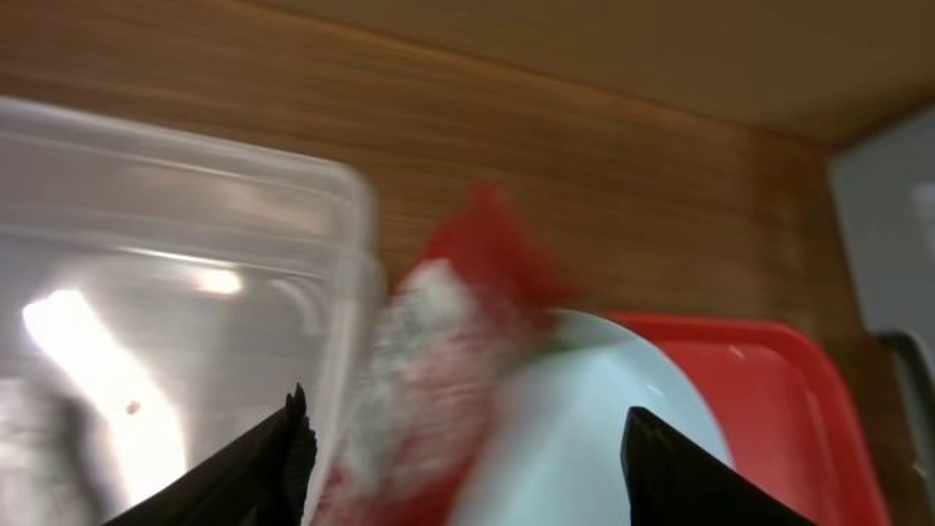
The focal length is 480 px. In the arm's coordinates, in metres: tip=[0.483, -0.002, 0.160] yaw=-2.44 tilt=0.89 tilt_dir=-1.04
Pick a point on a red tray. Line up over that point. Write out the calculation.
Red tray: pixel (764, 374)
Going straight down, the gripper lands at: (397, 457)
Offset right in the image ≈ 0.240 m
Offset up in the image ≈ 0.054 m
Image right, in the arm's axes = (cos(yaw), sin(yaw)) = (cos(-2.44), sin(-2.44)) = (-0.764, -0.645)
Image up, in the arm's axes = (-sin(yaw), cos(yaw)) = (0.645, -0.764)
Move = offset right · image right + offset up · image up = 0.240 · (-0.764, -0.645) + 0.054 · (0.645, -0.764) = (-0.149, -0.196) m
Goal = tip + move = (0.483, -0.002) + (-0.149, -0.196) = (0.334, -0.198) m
Length of the move = √((-0.149)² + (-0.196)²) = 0.246 m
Lined up before the move (within 0.02 m)? 0.246 ≥ 0.02, so no
